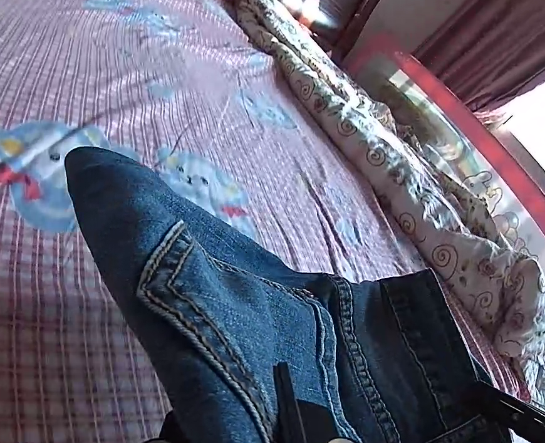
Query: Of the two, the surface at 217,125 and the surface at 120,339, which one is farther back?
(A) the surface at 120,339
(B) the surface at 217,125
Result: B
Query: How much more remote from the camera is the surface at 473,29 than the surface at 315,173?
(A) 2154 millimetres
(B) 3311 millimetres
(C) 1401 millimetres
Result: C
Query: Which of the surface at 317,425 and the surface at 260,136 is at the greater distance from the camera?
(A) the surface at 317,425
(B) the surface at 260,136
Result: B
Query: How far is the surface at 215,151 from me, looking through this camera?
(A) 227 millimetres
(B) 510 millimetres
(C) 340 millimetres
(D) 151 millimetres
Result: B
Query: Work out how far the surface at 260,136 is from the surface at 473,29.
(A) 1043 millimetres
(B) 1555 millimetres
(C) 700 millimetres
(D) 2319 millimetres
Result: D
